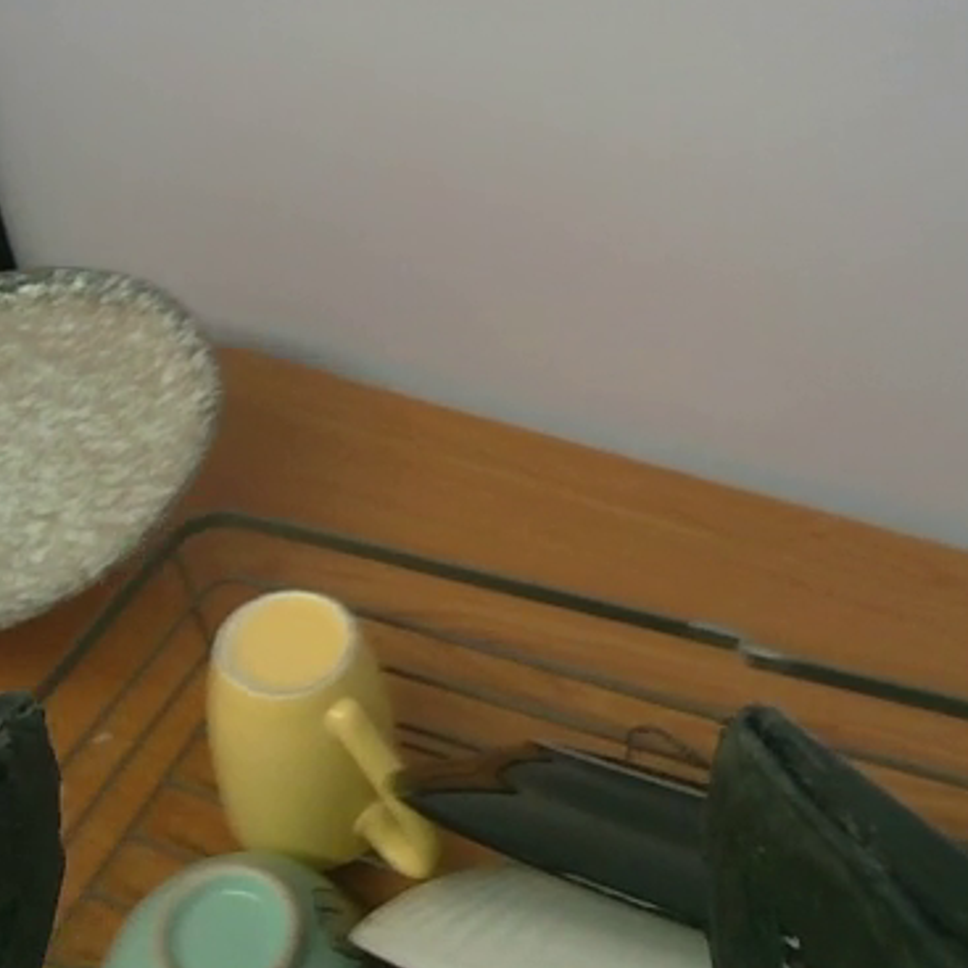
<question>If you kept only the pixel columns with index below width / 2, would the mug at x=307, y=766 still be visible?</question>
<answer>yes</answer>
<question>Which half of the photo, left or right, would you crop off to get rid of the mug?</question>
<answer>left</answer>
